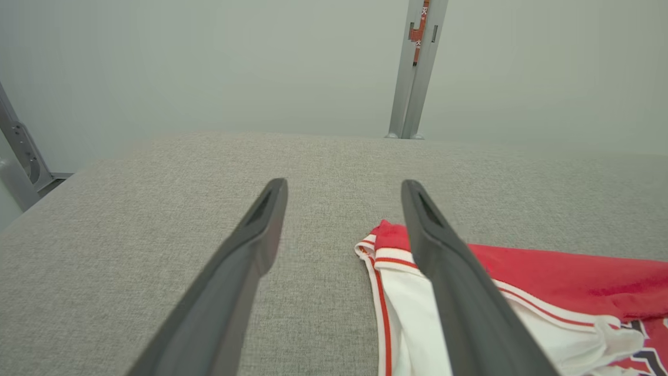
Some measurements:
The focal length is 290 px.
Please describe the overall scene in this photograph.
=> Two dark gripper fingers extend over a grey, textured surface, with a red and white fabric item lying towards the right. Behind the surface is a pale, plain backdrop, against which a metal upright bearing an orange-red marking is visible. Part of another metal structure appears at the left edge.
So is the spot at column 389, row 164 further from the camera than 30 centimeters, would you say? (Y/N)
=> Y
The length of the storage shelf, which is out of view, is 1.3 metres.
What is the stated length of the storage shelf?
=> 1.3 metres.
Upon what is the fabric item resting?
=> On a grey, textured surface.
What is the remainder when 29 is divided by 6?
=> Five.
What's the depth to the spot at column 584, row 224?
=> roughly 27.7 centimeters
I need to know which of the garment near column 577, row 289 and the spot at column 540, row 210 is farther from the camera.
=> the spot at column 540, row 210
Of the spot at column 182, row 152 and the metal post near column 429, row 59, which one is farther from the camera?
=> the metal post near column 429, row 59
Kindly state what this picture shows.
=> The picture shows a gripper's two dark fingers above a grey surface on which a red and white piece of fabric, apparently a garment, is lying.
